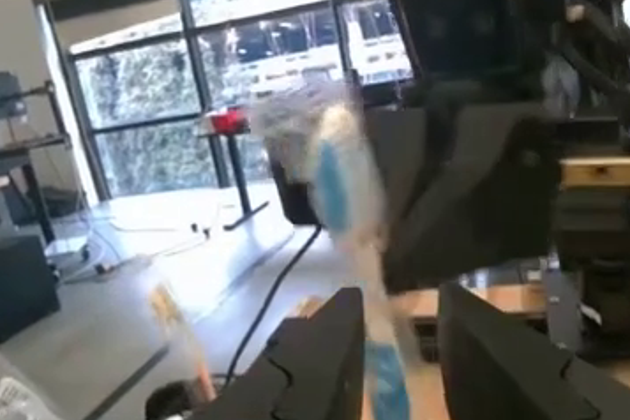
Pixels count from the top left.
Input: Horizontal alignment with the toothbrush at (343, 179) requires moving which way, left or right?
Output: Left.
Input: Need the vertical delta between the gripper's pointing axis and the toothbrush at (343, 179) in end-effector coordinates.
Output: Up 0.014 m.
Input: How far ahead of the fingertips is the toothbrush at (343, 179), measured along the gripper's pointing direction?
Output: Approx. 0.038 m.
